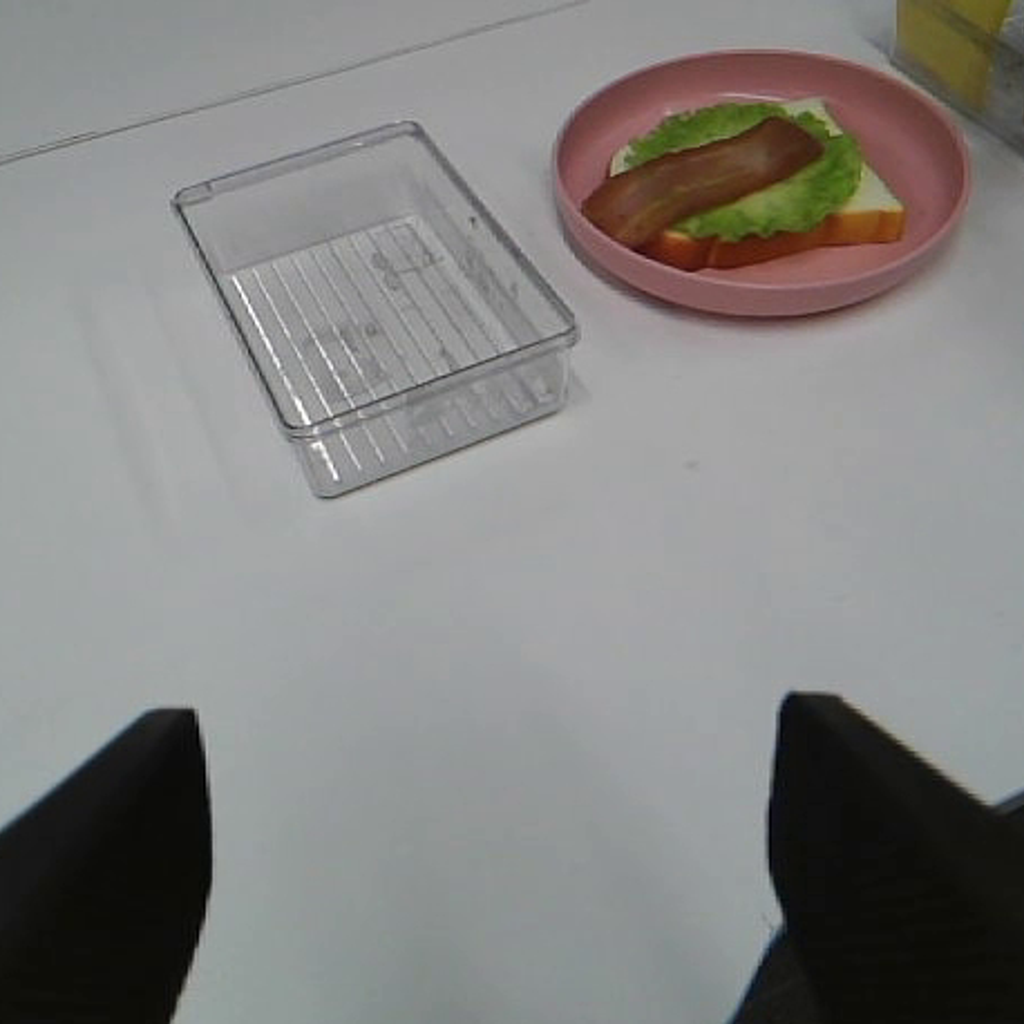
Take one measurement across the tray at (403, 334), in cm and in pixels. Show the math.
True span ≈ 13.7 cm
Edge pixels: (251, 357), (505, 235)
Apparent span = sqrt((505 - 251)^2 + (357 - 235)^2) = 282 px
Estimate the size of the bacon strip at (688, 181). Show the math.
True span ≈ 11.8 cm
Edge pixels: (596, 224), (801, 130)
Apparent span = sqrt((801 - 596)^2 + (224 - 130)^2) = 226 px
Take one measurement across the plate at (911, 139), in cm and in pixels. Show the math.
True span ≈ 20.4 cm
Edge pixels: (555, 184), (969, 184)
Apparent span = 969 - 555 = 414 px
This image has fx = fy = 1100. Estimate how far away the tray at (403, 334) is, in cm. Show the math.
Depth = focal length * true span / apparent span = 1100 * 13.7 / 282 = 53.4 cm
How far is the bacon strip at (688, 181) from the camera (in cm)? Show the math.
Depth = focal length * true span / apparent span = 1100 * 11.8 / 226 = 57.4 cm
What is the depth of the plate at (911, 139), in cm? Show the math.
Depth = focal length * true span / apparent span = 1100 * 20.4 / 414 = 54.2 cm
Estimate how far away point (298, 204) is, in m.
0.577
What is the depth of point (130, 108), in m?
0.696
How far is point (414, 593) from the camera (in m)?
0.440
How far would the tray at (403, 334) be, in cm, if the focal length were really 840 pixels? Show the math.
Depth = focal length * true span / apparent span = 840 * 13.7 / 282 = 40.8 cm
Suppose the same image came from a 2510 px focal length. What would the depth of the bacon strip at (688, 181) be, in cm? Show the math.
Depth = focal length * true span / apparent span = 2510 * 11.8 / 226 = 131.1 cm
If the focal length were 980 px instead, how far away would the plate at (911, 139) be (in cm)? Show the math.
Depth = focal length * true span / apparent span = 980 * 20.4 / 414 = 48.3 cm
